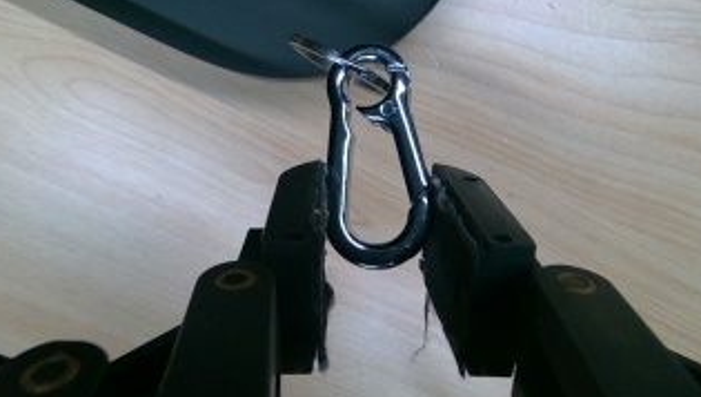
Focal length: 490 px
- Say the depth of the spot at column 465, row 297. Answer in millimeters.
- 80 mm from the camera.
- Find the depth of the silver carabiner at column 373, row 159. Answer in millimeters.
- Close to 230 mm.
- Tell me how far into the scene the spot at column 537, row 213 sits, measured from the camera. Answer in millimeters.
- I'd estimate 237 mm.
- how far away is the spot at column 595, row 5 from the camera in this shot
Answer in millimeters.
- Estimated at 221 mm.
- please estimate depth for the spot at column 652, row 229
Answer in millimeters.
- About 240 mm from the camera.
- Is it the case that the spot at column 83, row 293 is closer to the camera than the spot at column 486, row 346?
- No.
- Find the depth of the spot at column 446, row 108. Answer in millimeters.
- It's about 227 mm away.
